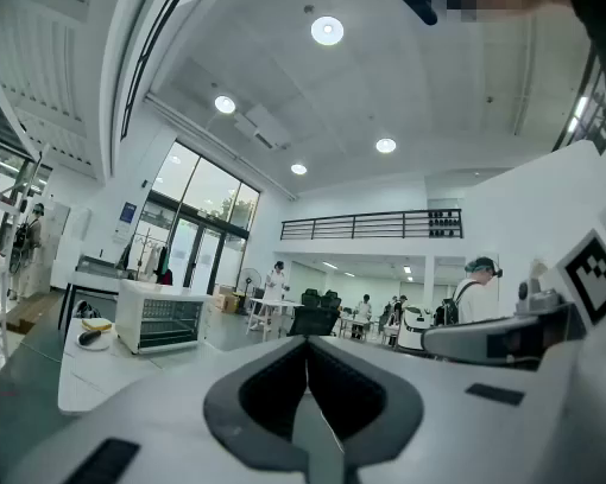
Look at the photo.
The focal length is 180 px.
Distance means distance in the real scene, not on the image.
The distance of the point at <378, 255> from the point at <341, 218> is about 1.715 meters.
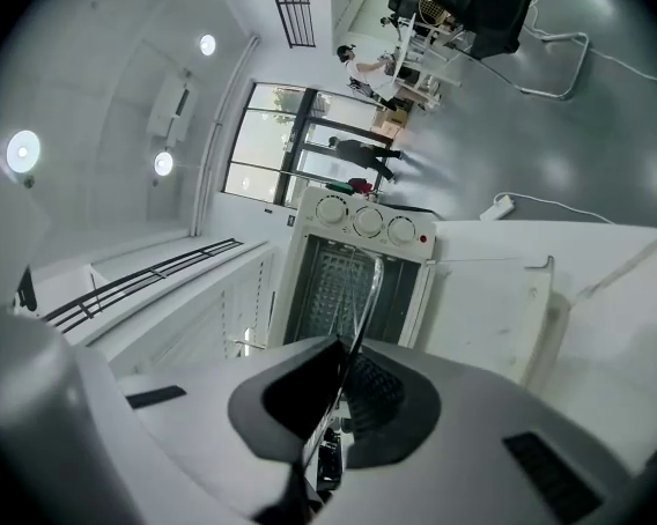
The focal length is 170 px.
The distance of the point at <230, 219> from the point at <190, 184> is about 1.500 meters.
